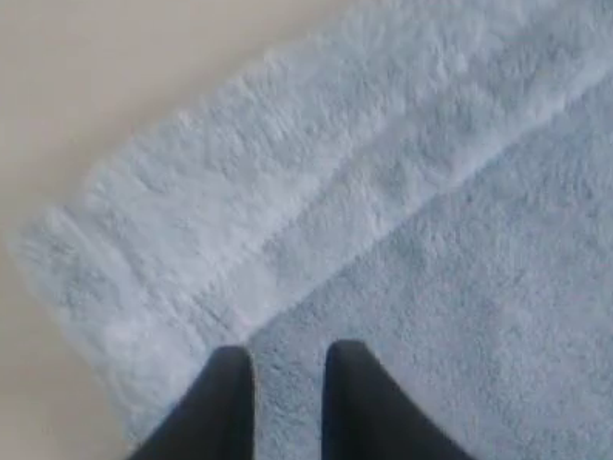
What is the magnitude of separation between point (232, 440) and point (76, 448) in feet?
0.458

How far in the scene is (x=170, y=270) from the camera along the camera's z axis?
206 mm

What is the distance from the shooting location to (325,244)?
20.2 cm

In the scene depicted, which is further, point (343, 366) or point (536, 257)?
point (536, 257)

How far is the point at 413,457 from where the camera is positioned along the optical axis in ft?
0.268

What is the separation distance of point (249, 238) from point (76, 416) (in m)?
0.070

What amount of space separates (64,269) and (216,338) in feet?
0.153

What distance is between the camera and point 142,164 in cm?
20.6

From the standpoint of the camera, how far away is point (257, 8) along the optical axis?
0.662ft

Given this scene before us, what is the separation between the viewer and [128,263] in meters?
0.207

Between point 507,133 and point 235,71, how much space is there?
0.239 feet

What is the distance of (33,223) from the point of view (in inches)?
8.23

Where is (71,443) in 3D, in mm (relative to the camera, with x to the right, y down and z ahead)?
(-65, 60, 211)

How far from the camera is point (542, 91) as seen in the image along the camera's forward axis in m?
0.195

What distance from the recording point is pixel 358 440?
86 millimetres

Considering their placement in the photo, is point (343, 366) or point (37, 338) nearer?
point (343, 366)

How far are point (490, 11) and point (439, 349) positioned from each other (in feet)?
0.289

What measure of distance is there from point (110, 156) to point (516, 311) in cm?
11.6

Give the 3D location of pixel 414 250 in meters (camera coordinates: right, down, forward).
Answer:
(0.028, 0.005, 0.200)

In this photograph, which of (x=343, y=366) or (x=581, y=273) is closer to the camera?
(x=343, y=366)

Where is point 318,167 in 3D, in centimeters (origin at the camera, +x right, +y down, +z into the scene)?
(0.3, -1.7, 20.2)
